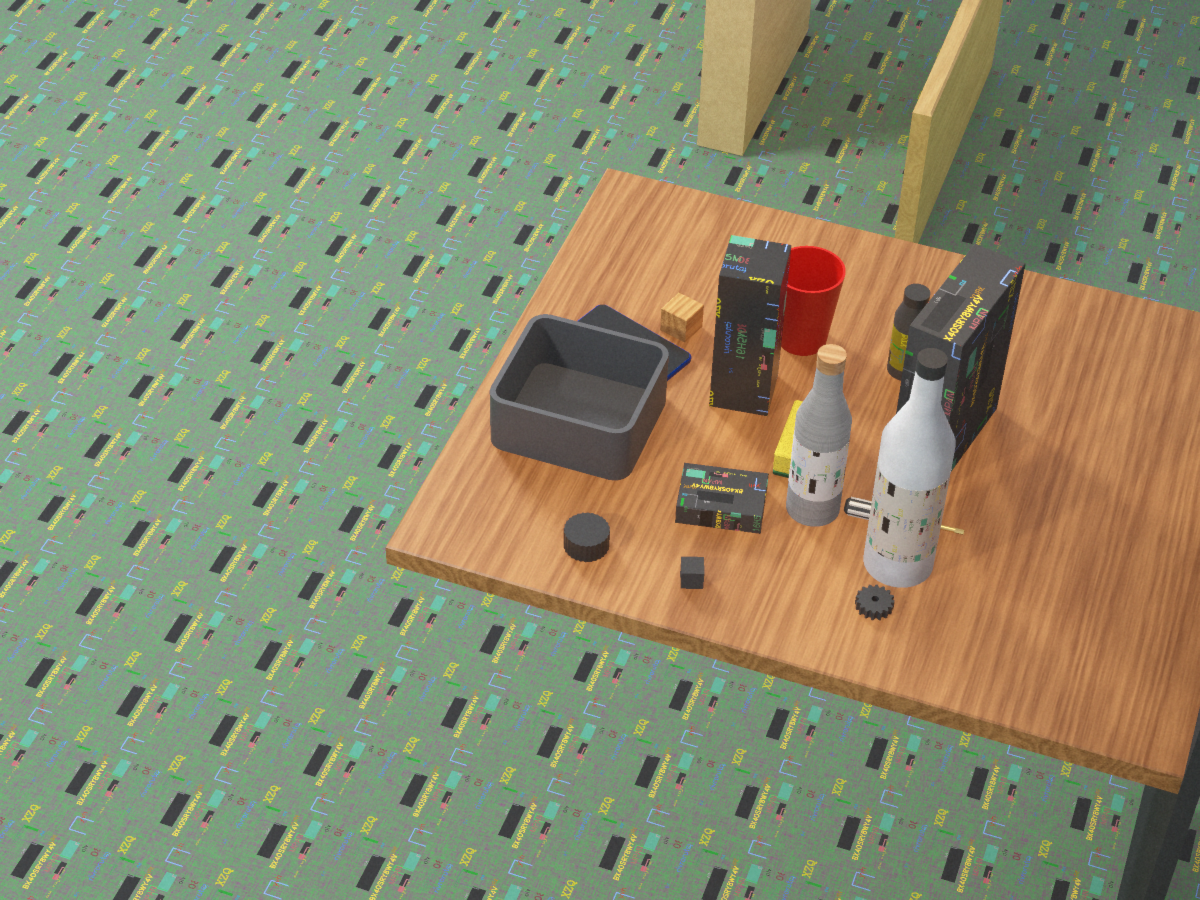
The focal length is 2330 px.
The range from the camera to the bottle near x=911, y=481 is 2.4m.
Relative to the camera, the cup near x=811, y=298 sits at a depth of 2.7m.
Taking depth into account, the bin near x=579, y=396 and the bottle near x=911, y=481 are 0.5m apart.
